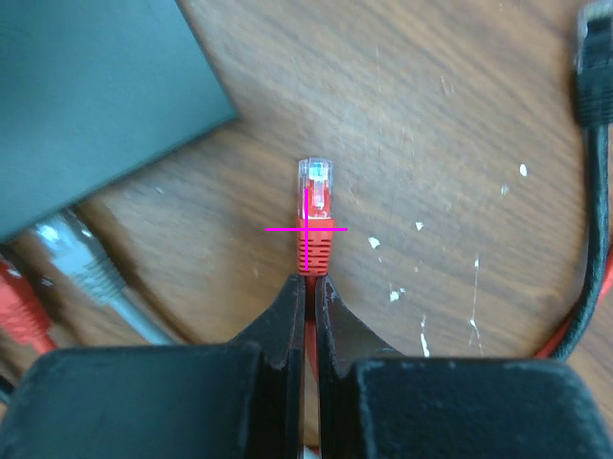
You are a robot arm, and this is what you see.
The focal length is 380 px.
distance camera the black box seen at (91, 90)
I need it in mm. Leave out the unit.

104

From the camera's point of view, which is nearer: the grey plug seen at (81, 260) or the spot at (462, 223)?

grey plug seen at (81, 260)

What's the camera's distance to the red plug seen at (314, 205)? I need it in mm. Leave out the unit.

133

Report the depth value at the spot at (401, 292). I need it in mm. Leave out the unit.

159

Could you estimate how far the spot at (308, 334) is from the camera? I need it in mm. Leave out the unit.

137

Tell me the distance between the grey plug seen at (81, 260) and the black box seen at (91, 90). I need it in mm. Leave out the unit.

55

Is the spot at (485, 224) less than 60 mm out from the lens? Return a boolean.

False

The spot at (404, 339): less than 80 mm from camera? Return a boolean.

False

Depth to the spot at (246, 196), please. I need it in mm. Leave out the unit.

142

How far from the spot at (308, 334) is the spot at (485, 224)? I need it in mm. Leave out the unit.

86

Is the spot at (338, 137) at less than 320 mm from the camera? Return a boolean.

True

